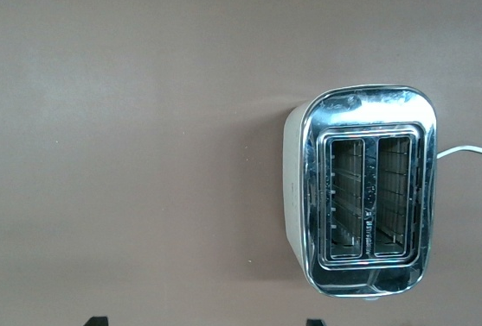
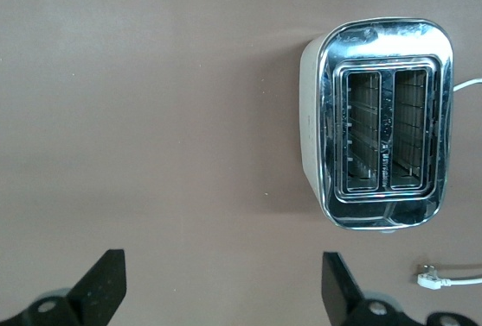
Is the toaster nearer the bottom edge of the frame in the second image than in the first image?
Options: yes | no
no
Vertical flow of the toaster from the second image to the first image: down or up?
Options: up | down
down
